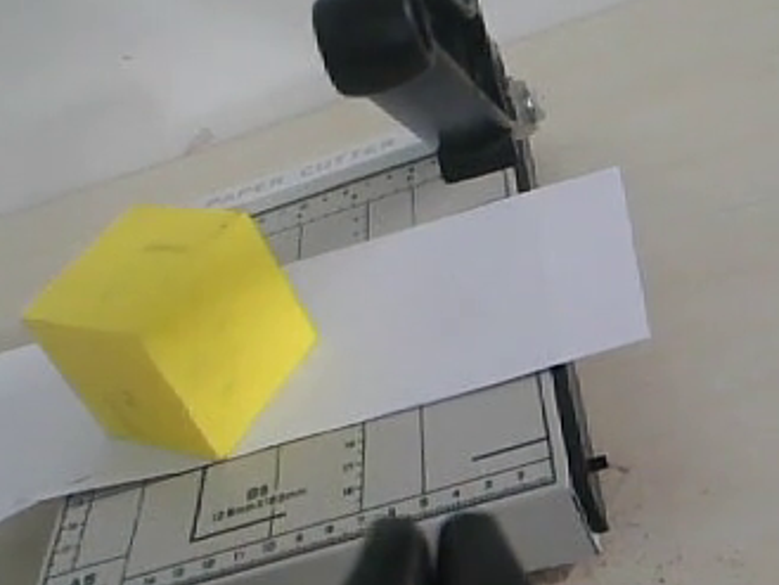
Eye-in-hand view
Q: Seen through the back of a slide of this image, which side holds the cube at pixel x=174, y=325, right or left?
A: right
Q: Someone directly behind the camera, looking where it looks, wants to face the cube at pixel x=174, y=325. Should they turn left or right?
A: left
